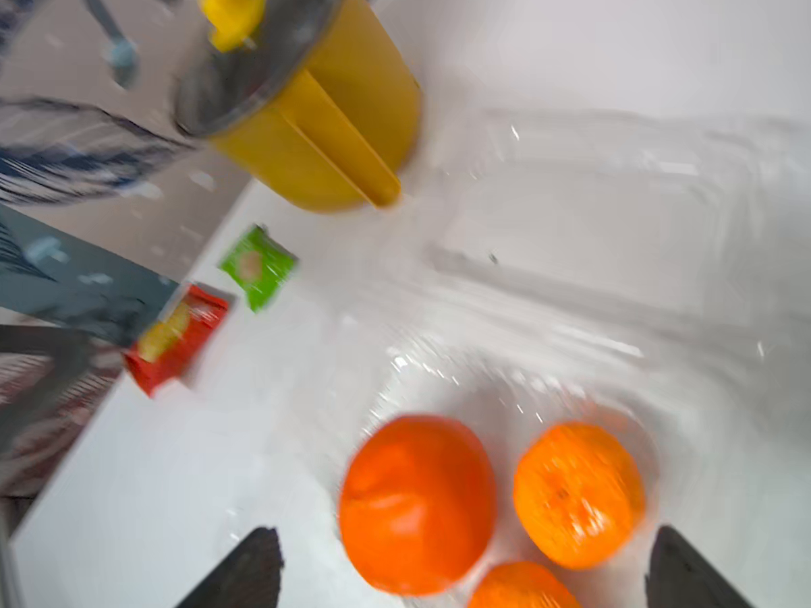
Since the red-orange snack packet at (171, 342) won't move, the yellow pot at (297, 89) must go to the left in the image to meet it.
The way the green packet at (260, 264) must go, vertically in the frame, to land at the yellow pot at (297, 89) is up.
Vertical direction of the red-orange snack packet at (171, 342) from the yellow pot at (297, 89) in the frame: down
